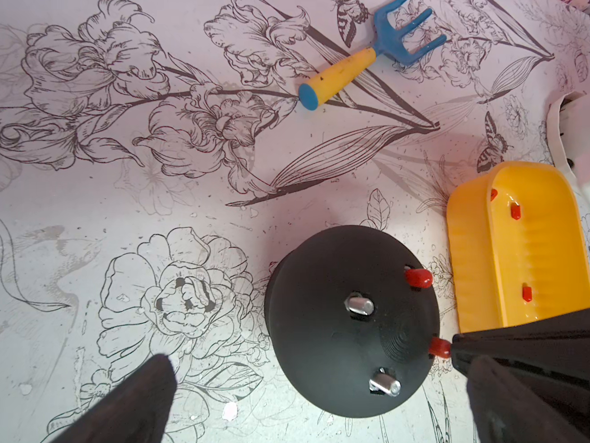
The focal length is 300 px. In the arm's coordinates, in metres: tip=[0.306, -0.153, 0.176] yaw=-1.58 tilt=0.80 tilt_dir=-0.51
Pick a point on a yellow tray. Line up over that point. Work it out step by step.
Yellow tray: at (467, 241)
Going straight down, the gripper lands at: (230, 314)
Error right in the image ≈ 0.232 m
Error up in the image ≈ 0.058 m
Image right, in the arm's axes = (cos(yaw), sin(yaw)) = (cos(-1.58), sin(-1.58)) = (-0.009, -1.000)
Image up, in the arm's axes = (-sin(yaw), cos(yaw)) = (1.000, -0.009)
Move = error right × image right + error up × image up = 0.232 × (-0.009, -1.000) + 0.058 × (1.000, -0.009) = (0.056, -0.233) m
Target = tip + move = (0.306, -0.153) + (0.056, -0.233) = (0.362, -0.386) m
Length of the move = √(0.056² + (-0.233)²) = 0.240 m
Already lined up (within 0.02 m)? 0.240 ≥ 0.02, so no
